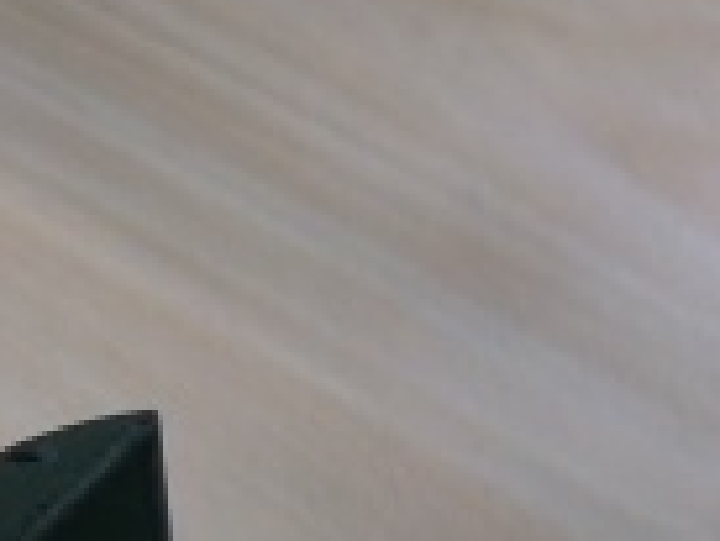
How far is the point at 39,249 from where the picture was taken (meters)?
About 0.174 meters.

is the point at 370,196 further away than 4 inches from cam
Yes.

